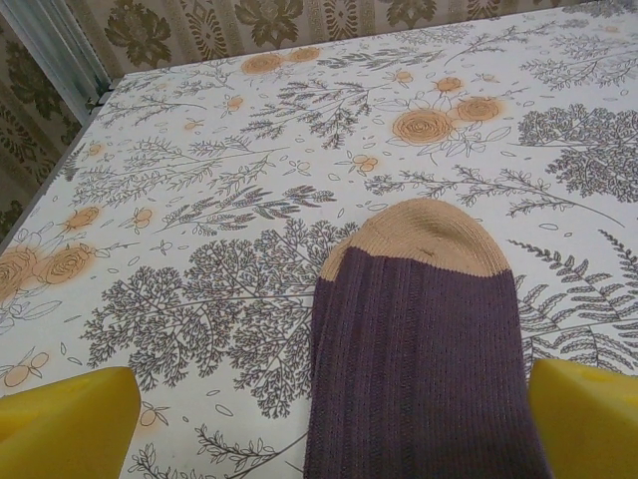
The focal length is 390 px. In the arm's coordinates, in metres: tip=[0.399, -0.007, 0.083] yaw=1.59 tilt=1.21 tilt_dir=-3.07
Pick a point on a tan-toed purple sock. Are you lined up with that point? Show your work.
Tan-toed purple sock: pixel (419, 369)
Going straight down, the gripper lands at: (351, 448)
Error right in the picture ≈ 0.026 m
Error up in the picture ≈ 0.025 m
Picture right, in the arm's axes = (cos(yaw), sin(yaw)) = (cos(1.59), sin(1.59)) = (-0.019, 1.000)
Picture up, in the arm's axes = (-sin(yaw), cos(yaw)) = (-1.000, -0.019)
Move = error right · picture right + error up · picture up = 0.026 · (-0.019, 1.000) + 0.025 · (-1.000, -0.019) = (-0.025, 0.026) m
Goal = tip + move = (0.399, -0.007) + (-0.025, 0.026) = (0.374, 0.019) m
Distance to move = √((-0.025)² + 0.026²) = 0.036 m
Lined up (within 0.02 m)? 0.036 ≥ 0.02, so no
